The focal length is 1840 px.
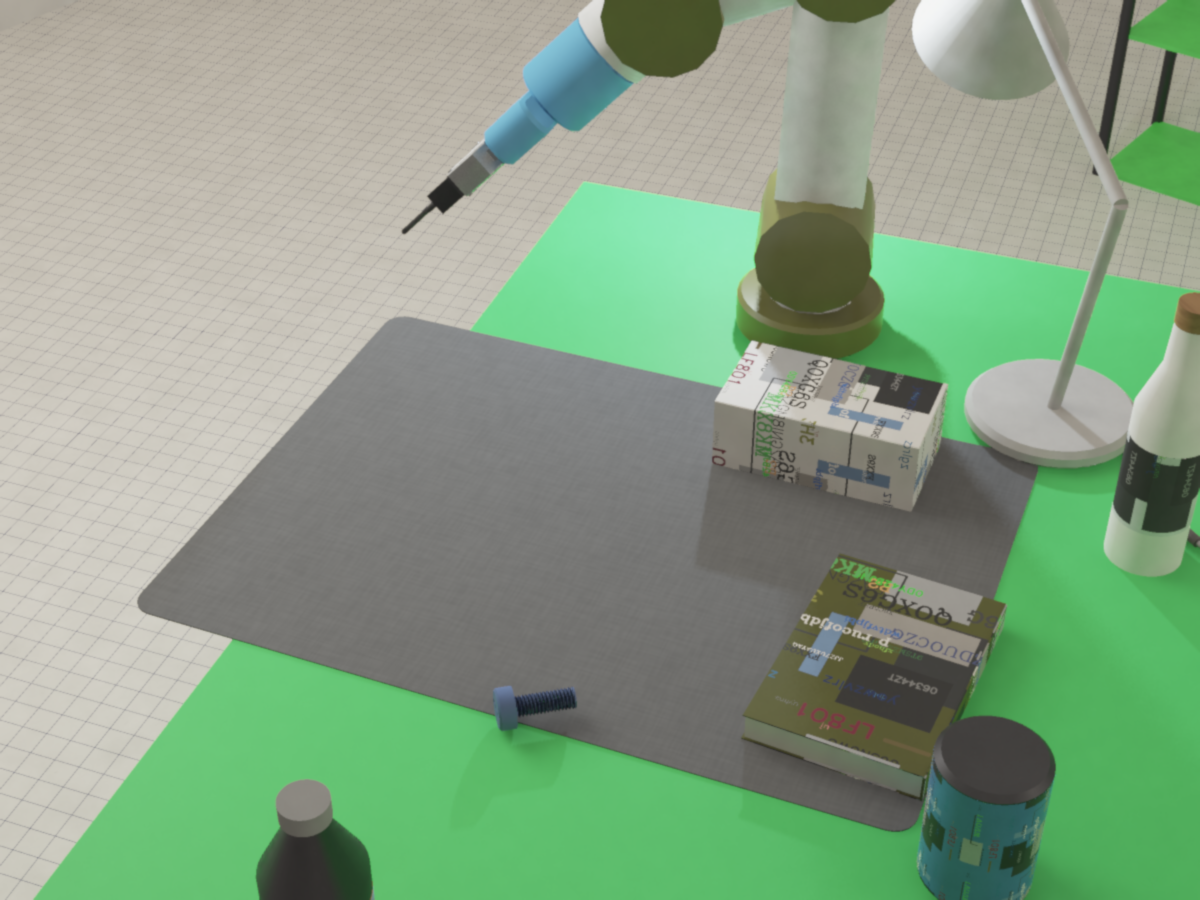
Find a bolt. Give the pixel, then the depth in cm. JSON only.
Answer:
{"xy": [528, 704], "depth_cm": 128.3}

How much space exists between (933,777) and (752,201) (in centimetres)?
212.2

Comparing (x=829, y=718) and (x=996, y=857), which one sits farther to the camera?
(x=829, y=718)

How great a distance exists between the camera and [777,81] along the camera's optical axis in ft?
11.580

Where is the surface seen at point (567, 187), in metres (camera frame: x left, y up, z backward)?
(0.057, 0.457, -3.197)

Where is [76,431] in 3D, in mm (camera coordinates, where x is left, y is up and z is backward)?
(749, 26, -2628)

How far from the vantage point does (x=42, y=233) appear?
307.3cm

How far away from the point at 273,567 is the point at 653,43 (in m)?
0.541

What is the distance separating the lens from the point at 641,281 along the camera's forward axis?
1.770m

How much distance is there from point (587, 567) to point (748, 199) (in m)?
1.829

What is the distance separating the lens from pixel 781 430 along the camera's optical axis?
4.882 feet

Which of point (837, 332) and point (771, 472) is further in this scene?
point (837, 332)

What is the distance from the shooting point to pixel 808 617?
4.430ft

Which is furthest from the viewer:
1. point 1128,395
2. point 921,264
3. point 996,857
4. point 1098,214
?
point 1098,214

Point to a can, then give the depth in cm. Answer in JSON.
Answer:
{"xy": [985, 810], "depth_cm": 110.3}

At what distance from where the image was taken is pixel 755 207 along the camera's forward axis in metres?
3.141

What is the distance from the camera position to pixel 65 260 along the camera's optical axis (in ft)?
9.855

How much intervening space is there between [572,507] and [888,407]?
0.269 metres

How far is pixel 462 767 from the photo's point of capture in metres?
1.265
